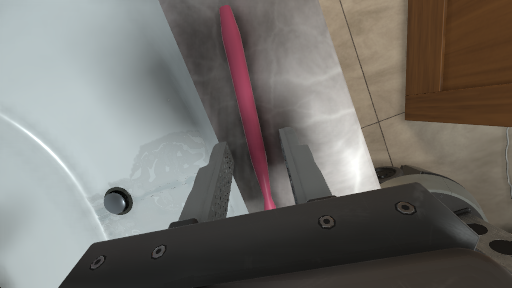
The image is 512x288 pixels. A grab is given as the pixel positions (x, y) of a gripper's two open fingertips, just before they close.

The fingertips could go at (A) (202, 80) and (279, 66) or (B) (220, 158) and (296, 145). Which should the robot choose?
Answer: A

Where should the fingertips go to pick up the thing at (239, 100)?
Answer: [[227, 104], [265, 95]]

